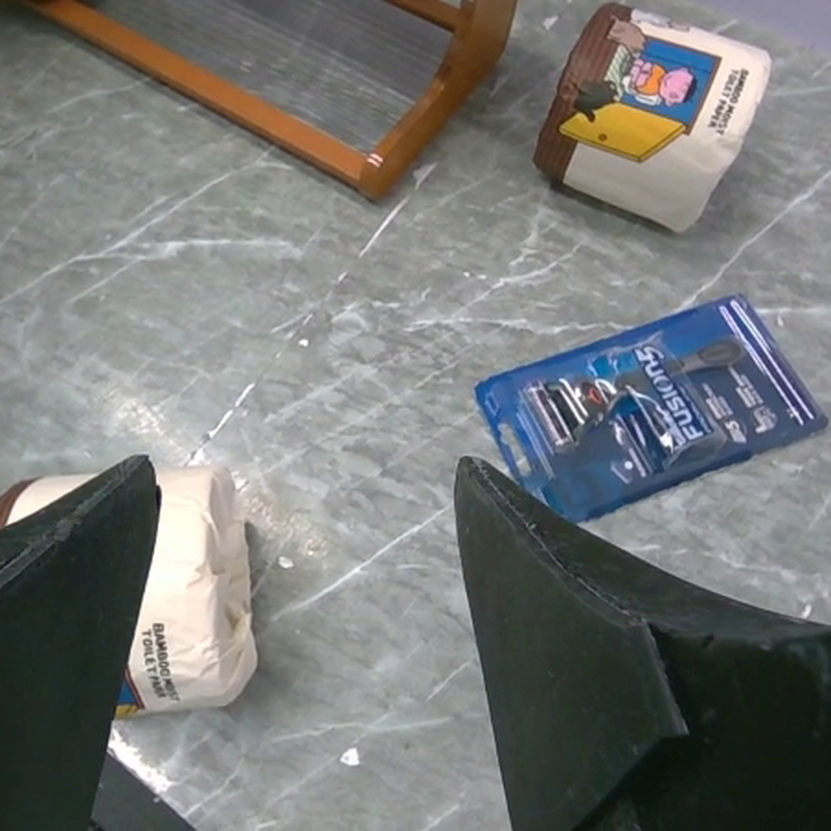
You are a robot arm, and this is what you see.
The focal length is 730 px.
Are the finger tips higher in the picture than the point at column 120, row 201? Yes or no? no
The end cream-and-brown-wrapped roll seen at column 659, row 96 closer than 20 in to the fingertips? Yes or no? yes
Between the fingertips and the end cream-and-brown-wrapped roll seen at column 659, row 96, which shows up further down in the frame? the fingertips
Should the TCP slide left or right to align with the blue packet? right
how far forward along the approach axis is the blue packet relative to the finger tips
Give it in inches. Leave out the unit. 7
